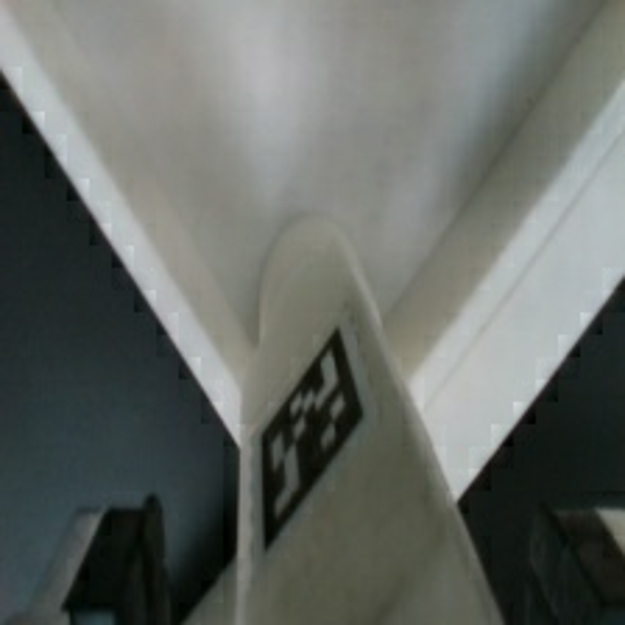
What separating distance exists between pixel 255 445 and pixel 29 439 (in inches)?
3.74

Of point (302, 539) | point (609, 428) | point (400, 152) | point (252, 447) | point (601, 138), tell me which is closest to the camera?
point (302, 539)

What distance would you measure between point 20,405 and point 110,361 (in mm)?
29

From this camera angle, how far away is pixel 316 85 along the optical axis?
0.127 metres

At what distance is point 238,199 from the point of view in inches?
5.13

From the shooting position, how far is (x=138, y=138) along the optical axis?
12.4 centimetres

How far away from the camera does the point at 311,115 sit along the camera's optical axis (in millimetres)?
129

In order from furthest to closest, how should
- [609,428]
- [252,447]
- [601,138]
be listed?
[609,428] > [601,138] > [252,447]

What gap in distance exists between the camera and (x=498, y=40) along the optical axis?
13.1cm

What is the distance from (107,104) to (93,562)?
74mm

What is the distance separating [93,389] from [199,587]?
5.4 centimetres

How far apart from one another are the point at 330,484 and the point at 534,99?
0.108 meters

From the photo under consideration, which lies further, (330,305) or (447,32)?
(447,32)

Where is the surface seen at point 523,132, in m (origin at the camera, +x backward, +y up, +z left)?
(-0.134, 0.030, -0.063)

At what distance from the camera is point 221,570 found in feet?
0.520

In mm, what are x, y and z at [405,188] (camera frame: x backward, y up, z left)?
(-136, 21, -27)

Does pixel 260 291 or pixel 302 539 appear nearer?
pixel 302 539

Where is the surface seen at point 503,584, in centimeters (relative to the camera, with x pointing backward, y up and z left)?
(-17.4, -6.1, -7.3)

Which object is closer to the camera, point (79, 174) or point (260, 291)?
point (79, 174)

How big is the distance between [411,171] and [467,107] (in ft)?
0.064

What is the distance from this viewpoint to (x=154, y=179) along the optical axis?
0.414 feet

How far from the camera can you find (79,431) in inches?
5.57

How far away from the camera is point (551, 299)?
120mm
